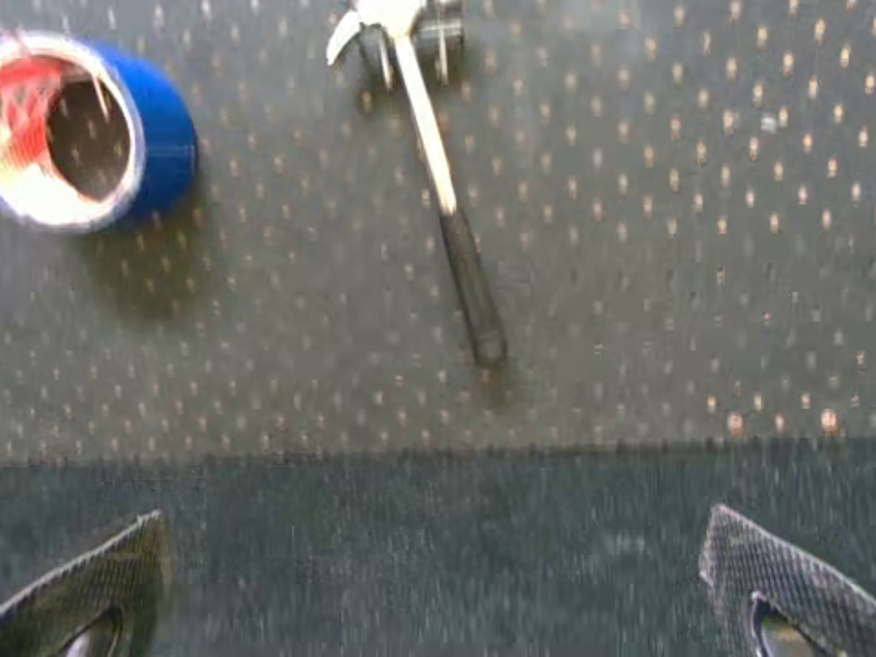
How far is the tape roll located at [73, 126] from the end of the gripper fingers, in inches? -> about 13.0 in
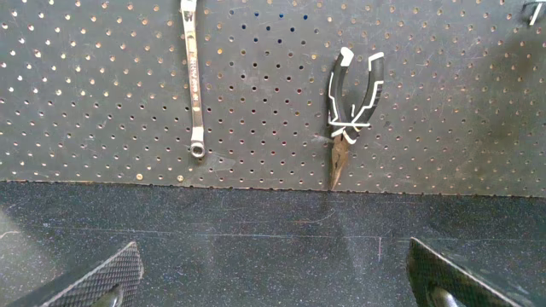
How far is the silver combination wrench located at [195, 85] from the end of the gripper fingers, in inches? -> about 9.7 in
